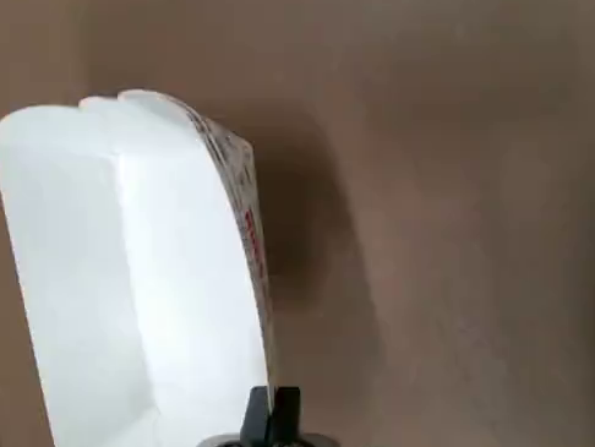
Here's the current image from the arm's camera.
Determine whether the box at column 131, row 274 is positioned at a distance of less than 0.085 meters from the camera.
no
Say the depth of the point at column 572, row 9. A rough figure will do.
0.15 meters
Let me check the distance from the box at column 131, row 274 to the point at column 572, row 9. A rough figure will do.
0.19 meters
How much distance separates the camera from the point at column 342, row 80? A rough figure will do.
0.18 meters
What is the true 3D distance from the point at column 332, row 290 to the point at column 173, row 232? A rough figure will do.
0.07 meters
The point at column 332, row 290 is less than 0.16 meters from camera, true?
no
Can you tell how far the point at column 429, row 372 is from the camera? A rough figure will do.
0.21 meters
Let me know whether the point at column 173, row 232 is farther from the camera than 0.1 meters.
yes
